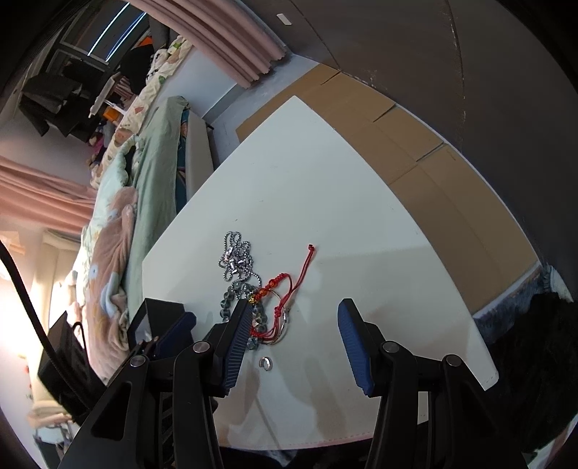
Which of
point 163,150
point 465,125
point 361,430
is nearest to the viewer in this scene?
point 361,430

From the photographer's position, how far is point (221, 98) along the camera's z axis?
4.394 ft

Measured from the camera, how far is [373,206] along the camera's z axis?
0.157 m

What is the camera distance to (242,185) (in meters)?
0.259

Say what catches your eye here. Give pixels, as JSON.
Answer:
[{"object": "small silver ring", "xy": [265, 363]}]

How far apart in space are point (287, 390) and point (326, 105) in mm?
1019

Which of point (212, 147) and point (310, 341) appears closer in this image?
point (310, 341)

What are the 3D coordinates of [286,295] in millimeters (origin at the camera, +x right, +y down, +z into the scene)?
(-4, 39, 182)

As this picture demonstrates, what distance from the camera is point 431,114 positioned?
1.593 ft

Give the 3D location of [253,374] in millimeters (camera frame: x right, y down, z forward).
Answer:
(-36, 118, 181)

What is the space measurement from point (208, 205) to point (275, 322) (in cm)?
19.7

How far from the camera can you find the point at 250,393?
6.96 inches

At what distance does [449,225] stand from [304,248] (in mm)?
497

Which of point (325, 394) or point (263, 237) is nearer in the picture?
point (325, 394)

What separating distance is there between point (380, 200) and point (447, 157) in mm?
577

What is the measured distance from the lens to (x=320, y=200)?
0.187 m

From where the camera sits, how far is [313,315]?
6.49 inches

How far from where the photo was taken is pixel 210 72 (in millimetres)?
1135
